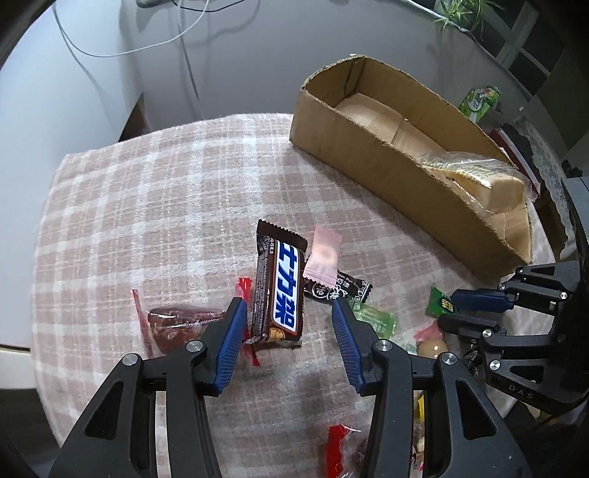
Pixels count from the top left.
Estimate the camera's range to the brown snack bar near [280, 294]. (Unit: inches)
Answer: That's 4.9 inches.
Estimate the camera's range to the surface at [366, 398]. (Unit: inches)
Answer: That's 4.9 inches.
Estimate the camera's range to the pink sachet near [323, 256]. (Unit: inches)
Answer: That's 5.9 inches.
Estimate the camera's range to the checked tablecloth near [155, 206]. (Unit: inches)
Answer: That's 6.2 inches.
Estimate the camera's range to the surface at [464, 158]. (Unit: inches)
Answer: That's 5.8 inches.
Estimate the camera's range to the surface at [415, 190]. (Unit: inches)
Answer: That's 5.8 inches.
